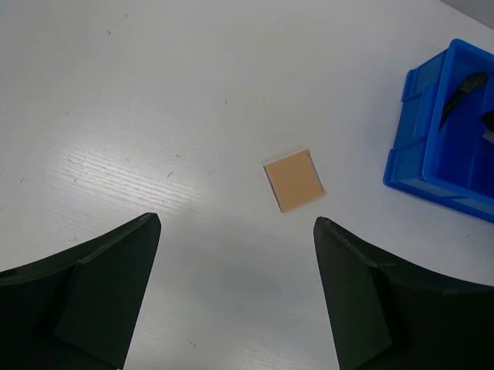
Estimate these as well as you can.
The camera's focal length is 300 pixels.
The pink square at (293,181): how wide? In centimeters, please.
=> ~6.5 centimeters
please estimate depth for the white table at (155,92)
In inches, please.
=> ~15.1 inches
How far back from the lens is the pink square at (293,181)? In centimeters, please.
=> ~40.6 centimeters
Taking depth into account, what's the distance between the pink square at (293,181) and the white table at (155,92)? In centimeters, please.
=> ~21.2 centimeters
